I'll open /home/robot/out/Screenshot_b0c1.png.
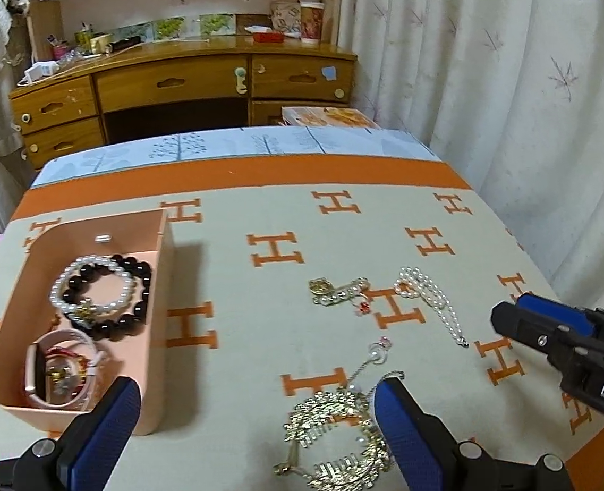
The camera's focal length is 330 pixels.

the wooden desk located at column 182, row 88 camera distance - 0.908 m
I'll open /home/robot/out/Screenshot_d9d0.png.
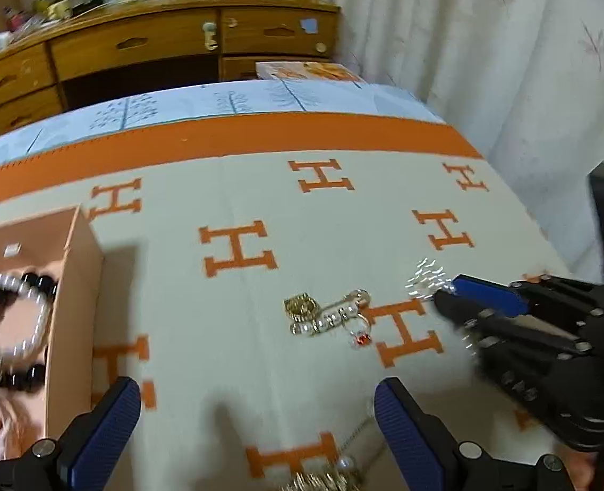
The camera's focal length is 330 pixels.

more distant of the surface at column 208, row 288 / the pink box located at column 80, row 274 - the surface at column 208, row 288
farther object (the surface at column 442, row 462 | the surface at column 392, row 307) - the surface at column 392, row 307
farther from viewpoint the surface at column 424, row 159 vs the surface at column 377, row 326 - the surface at column 424, row 159
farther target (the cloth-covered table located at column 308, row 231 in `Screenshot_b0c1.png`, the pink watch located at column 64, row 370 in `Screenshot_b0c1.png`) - the cloth-covered table
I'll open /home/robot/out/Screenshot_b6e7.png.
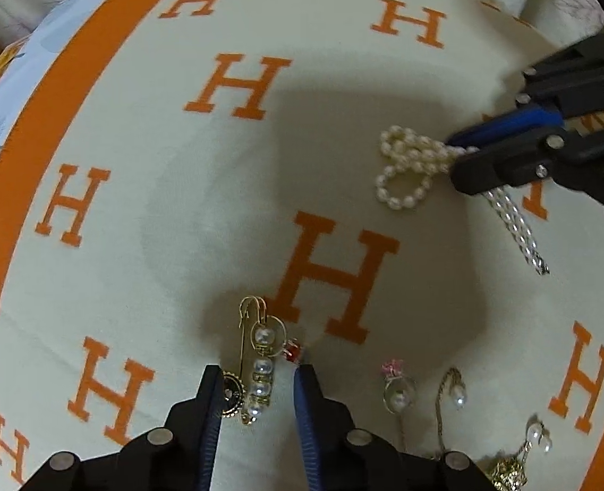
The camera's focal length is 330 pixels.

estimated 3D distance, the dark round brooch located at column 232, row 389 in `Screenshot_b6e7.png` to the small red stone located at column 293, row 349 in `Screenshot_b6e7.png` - 0.030 m
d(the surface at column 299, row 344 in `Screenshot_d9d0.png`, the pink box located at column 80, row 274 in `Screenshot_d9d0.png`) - 0.131 m
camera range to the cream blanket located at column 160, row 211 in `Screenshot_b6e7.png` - 0.145 m
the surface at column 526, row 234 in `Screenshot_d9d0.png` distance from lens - 0.289 m
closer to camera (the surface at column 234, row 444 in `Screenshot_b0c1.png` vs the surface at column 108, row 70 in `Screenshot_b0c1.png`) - the surface at column 234, row 444 in `Screenshot_b0c1.png`
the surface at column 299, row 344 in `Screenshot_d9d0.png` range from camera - 0.177 m
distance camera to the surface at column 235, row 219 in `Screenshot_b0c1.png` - 0.333 m
